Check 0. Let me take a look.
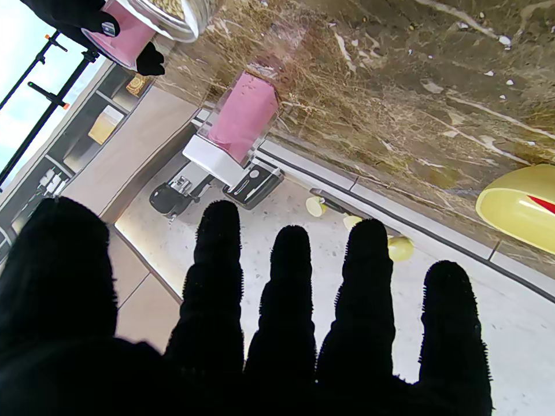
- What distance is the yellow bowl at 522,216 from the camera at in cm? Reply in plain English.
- The distance between the lens and the yellow bowl at 522,216 is 27.6 cm.
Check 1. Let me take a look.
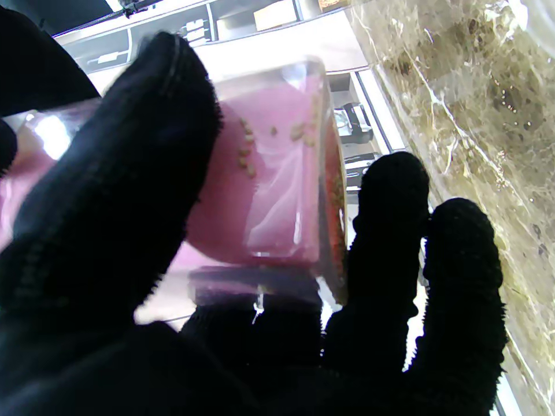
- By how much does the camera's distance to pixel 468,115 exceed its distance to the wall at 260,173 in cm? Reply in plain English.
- Pixel 468,115 is more remote from the camera than the wall at 260,173 by 24.4 cm.
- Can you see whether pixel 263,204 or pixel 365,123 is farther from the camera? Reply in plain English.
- Given pixel 263,204 and pixel 365,123, the farther one from the lens is pixel 365,123.
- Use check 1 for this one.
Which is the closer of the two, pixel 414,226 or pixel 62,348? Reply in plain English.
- Comparing how far pixel 414,226 and pixel 62,348 are from the camera, the nearer is pixel 62,348.
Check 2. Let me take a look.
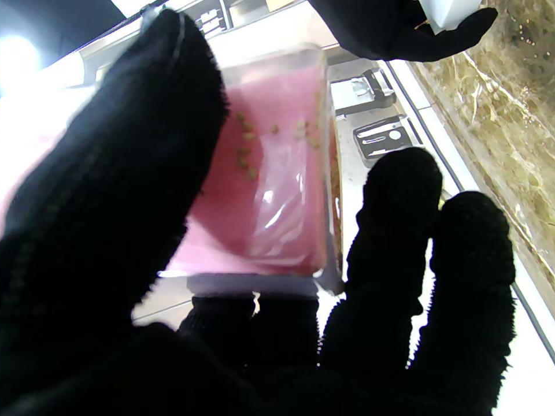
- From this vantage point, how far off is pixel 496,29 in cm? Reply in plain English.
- The camera's distance to pixel 496,29 comes out to 29.8 cm.
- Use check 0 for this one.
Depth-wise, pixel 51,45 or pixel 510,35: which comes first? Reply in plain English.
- Measured from the camera, the closer of pixel 51,45 and pixel 510,35 is pixel 510,35.
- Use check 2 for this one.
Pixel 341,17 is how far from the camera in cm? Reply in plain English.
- The distance between the lens and pixel 341,17 is 25.5 cm.
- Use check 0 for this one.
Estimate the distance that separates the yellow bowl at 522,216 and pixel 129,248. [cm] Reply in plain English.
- The actual distance between the yellow bowl at 522,216 and pixel 129,248 is close to 70.5 cm.
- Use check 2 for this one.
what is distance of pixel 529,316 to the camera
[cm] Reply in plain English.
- Relative to the camera, pixel 529,316 sits at a depth of 43.2 cm.
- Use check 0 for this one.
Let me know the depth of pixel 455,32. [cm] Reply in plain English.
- Pixel 455,32 is at a depth of 18.4 cm.
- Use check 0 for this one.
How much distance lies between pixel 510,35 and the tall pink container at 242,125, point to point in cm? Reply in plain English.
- A straight line from pixel 510,35 to the tall pink container at 242,125 would be 28.3 cm long.
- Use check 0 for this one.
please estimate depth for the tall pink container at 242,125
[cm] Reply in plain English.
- The depth of the tall pink container at 242,125 is 39.7 cm.
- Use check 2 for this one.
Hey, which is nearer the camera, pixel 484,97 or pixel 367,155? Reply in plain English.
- Of pixel 484,97 and pixel 367,155, the camera is closer to pixel 484,97.
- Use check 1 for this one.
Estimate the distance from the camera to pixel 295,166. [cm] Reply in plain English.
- Seen from the camera, pixel 295,166 lies at a depth of 7.9 cm.
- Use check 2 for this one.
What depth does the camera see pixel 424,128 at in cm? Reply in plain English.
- The camera depth at pixel 424,128 is 59.0 cm.
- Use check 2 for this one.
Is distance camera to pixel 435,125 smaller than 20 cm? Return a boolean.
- false
